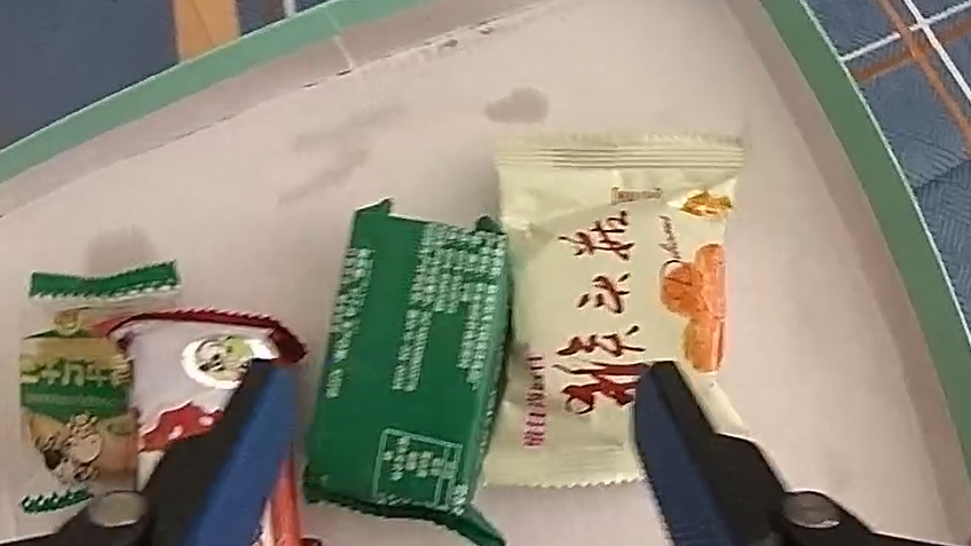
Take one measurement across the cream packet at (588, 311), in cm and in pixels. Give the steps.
Physical size ≈ 5.2 cm
Endpoints: (512, 310), (727, 313)
Size in the image = √((727 − 512)² + (313 − 310)²) = 215 px
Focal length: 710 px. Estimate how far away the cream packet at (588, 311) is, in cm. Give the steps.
Depth = focal length × physical size / size in the image = 710 × 5.2 / 215 = 17.2 cm
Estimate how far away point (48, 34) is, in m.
0.254
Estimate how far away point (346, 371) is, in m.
0.161
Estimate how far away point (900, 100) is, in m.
0.187
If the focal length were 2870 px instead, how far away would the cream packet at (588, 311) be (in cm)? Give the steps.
Depth = focal length × physical size / size in the image = 2870 × 5.2 / 215 = 69.4 cm
